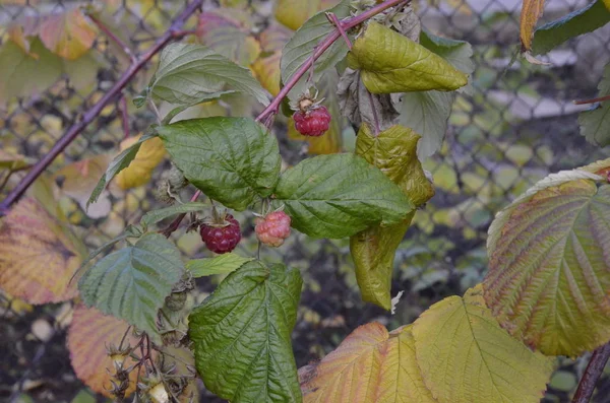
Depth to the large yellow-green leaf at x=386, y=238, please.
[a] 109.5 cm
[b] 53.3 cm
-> b
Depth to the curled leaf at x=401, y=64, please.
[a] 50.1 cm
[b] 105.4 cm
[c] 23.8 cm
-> a
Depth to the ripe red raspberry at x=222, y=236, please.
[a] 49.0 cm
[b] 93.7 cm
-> a
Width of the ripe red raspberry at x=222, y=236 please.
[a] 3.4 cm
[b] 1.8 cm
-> b
